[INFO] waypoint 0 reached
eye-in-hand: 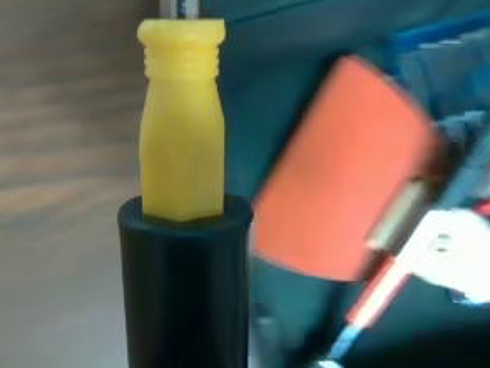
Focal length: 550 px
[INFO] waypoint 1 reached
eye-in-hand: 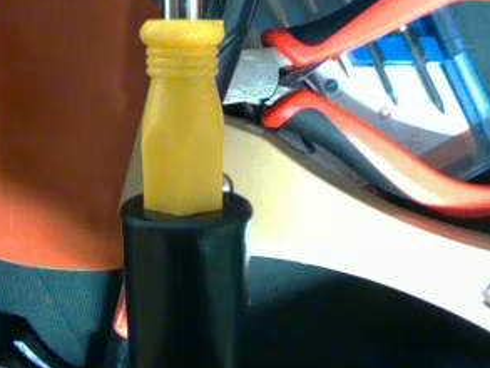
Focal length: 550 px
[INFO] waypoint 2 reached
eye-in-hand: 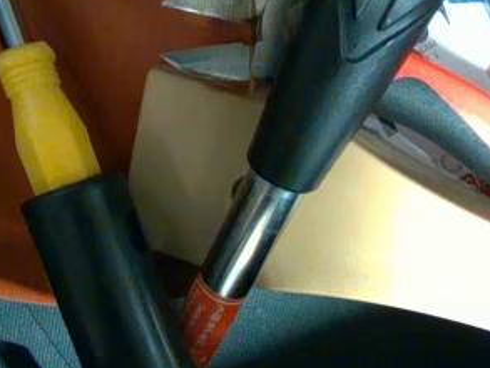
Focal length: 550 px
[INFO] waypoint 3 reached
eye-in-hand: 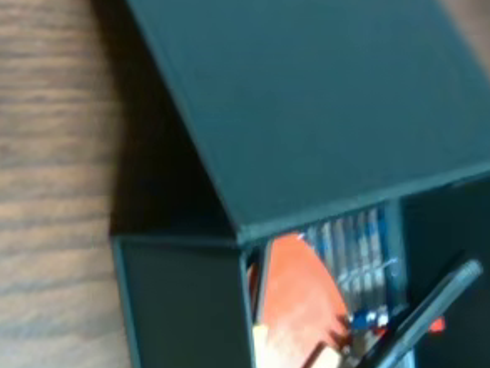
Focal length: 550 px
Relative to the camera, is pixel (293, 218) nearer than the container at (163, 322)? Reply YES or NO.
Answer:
YES
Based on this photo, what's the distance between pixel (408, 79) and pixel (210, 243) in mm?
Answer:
136 mm
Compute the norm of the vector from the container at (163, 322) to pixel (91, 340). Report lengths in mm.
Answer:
35 mm
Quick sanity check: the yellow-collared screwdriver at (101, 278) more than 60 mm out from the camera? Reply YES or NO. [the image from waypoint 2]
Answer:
YES
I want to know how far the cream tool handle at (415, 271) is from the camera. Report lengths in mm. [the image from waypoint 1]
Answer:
138 mm
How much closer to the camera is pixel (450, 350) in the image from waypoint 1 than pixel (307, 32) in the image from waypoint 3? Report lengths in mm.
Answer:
65 mm
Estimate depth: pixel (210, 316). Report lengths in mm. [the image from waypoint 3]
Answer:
180 mm
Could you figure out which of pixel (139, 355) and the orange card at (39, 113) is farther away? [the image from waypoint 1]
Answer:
The orange card at (39, 113)
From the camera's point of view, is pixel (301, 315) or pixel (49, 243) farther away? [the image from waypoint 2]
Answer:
Pixel (301, 315)
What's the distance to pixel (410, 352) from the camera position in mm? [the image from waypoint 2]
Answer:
136 mm
